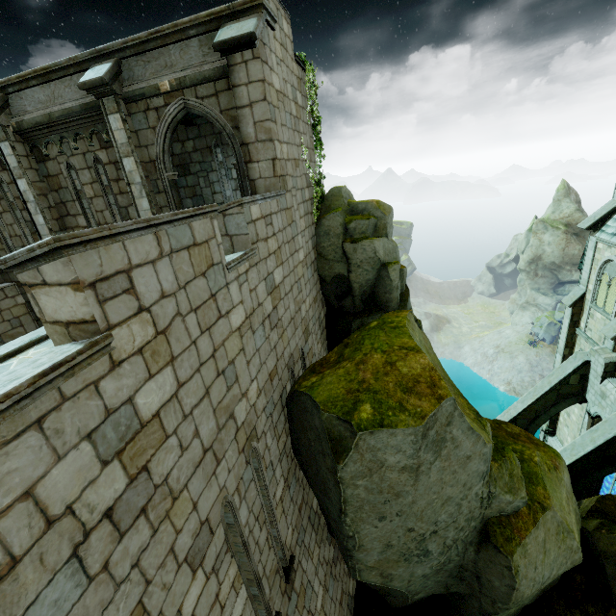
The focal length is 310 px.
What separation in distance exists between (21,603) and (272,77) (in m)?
8.37

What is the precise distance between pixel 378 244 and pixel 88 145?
8.37m

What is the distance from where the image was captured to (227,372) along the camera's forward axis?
449 cm

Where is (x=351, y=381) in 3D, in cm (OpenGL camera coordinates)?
(78, -130, -546)

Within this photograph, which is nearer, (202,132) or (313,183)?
(313,183)

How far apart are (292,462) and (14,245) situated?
1133cm

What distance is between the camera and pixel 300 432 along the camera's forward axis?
6.23 m

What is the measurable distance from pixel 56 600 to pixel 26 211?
11.3 meters

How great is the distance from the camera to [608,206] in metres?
17.1

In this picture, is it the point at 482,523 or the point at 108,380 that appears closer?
the point at 108,380

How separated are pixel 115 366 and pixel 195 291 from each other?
4.48 ft

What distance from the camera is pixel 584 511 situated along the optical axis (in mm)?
8594

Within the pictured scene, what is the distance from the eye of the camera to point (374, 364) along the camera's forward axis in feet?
18.6

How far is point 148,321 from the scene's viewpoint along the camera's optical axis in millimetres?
3084

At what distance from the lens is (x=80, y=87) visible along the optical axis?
682 cm

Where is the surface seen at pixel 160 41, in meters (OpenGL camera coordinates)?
(-3.18, 5.73, -6.64)

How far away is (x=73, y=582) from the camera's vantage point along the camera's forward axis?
230 centimetres

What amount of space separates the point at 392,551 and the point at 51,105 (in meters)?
12.8

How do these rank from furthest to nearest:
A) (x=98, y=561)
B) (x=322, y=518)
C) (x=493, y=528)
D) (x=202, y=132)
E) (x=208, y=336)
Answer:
(x=202, y=132) > (x=322, y=518) > (x=493, y=528) > (x=208, y=336) > (x=98, y=561)

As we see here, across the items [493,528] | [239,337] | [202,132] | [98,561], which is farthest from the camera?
[202,132]

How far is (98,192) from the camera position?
8.66 metres

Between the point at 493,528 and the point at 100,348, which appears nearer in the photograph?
the point at 100,348

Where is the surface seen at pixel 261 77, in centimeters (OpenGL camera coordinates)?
(-92, 457, -610)
